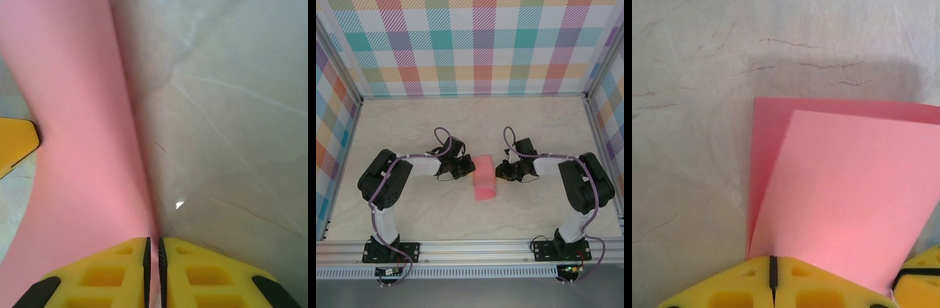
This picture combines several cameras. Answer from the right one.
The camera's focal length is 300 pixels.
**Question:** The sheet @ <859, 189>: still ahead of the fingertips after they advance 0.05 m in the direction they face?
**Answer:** No

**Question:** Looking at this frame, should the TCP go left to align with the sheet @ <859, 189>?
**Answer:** No

